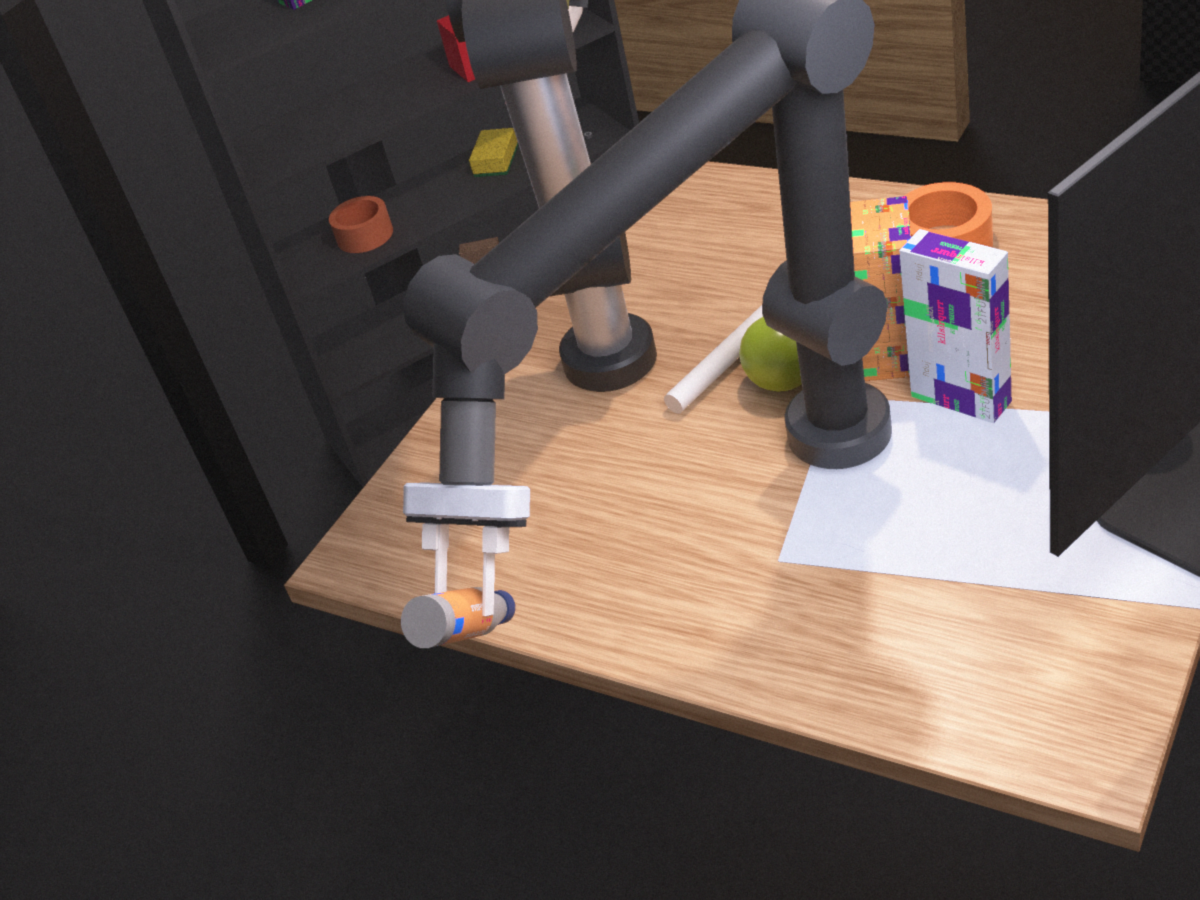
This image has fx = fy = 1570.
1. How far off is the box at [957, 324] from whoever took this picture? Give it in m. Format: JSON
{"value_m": 1.49}
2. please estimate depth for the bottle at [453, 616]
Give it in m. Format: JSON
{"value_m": 1.27}
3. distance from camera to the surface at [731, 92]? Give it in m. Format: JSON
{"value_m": 1.27}
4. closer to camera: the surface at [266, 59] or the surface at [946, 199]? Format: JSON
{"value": "surface at [946, 199]"}
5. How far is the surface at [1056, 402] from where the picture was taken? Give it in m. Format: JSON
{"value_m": 1.11}
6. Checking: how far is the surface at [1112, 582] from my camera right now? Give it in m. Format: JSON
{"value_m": 1.37}
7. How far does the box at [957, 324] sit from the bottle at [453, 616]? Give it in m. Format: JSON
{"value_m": 0.57}
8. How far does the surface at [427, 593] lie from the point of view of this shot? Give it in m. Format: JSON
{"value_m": 1.52}
